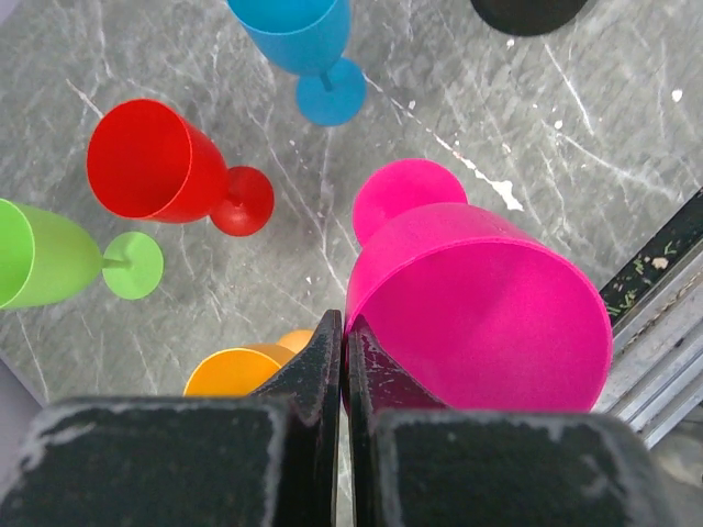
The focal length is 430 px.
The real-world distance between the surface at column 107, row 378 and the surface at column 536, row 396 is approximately forty-seven centimetres.
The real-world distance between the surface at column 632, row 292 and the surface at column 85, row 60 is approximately sixty-four centimetres.
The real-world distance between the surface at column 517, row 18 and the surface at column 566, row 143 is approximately thirteen centimetres.
